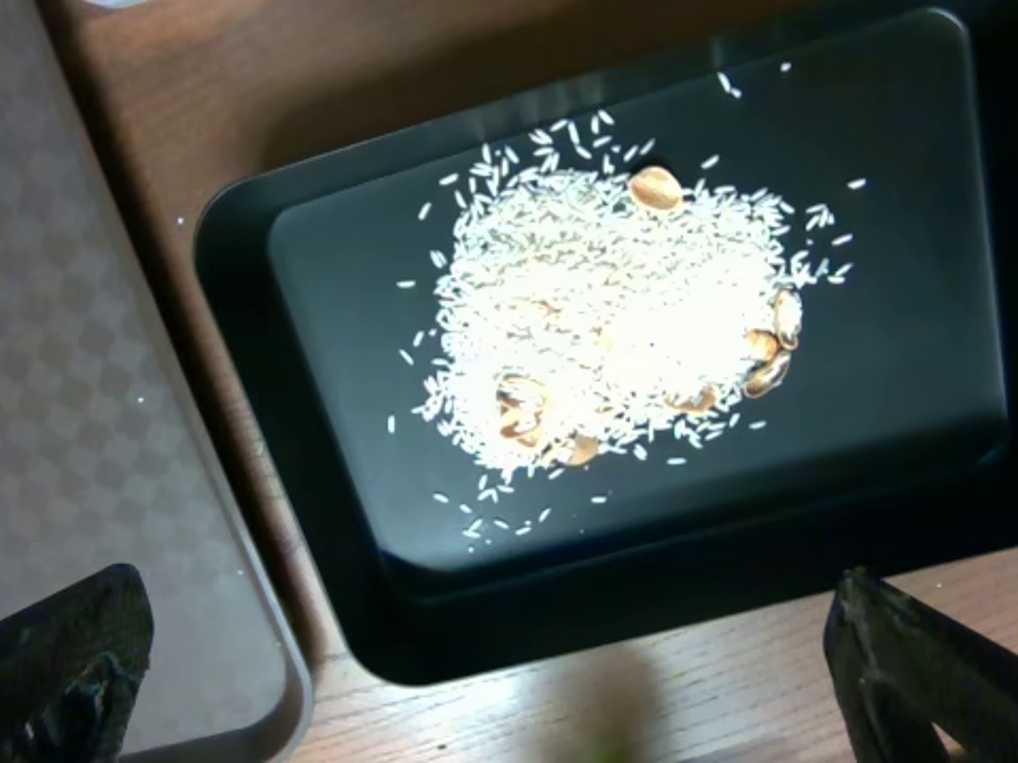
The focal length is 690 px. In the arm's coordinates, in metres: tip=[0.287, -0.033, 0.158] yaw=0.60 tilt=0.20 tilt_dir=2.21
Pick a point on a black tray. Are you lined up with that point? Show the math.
Black tray: pixel (940, 452)
Going straight down, the gripper lands at: (485, 371)
Error right in the picture ≈ 0.174 m
Error up in the picture ≈ -0.031 m
Picture right, in the arm's axes = (cos(yaw), sin(yaw)) = (cos(0.60), sin(0.60)) = (0.825, 0.565)
Picture up, in the arm's axes = (-sin(yaw), cos(yaw)) = (-0.565, 0.825)
Move = error right * picture right + error up * picture up = 0.174 * (0.825, 0.565) + (-0.031) * (-0.565, 0.825) = (0.161, 0.073) m
Goal = tip + move = (0.287, -0.033) + (0.161, 0.073) = (0.448, 0.040) m
Length of the move = sqrt(0.161^2 + 0.073^2) = 0.177 m
Lined up (within 0.02 m)? 0.177 >= 0.02, so no
